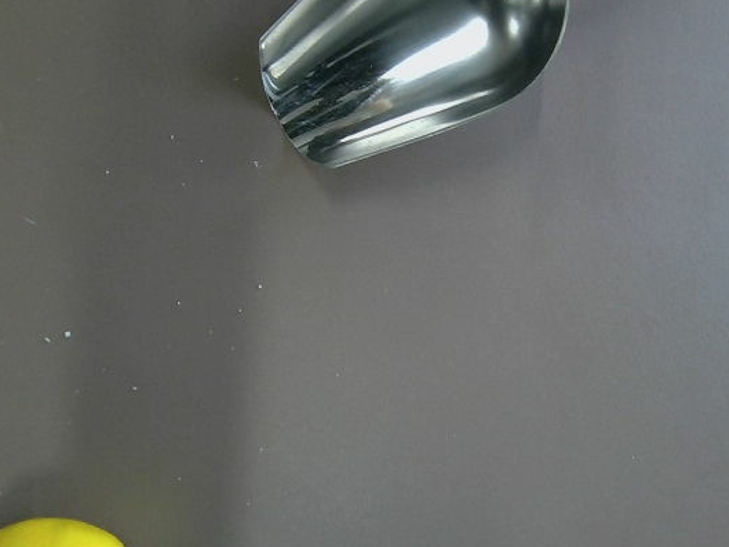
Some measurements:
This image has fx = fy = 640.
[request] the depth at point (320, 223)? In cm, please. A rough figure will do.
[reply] 33 centimeters
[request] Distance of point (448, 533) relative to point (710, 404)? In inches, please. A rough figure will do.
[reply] 6 inches
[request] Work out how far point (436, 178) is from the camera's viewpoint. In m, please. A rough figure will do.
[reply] 0.33 meters
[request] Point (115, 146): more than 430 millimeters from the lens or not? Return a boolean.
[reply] false
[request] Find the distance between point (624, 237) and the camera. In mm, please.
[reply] 327 millimeters
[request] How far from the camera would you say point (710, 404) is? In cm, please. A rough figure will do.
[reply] 34 centimeters
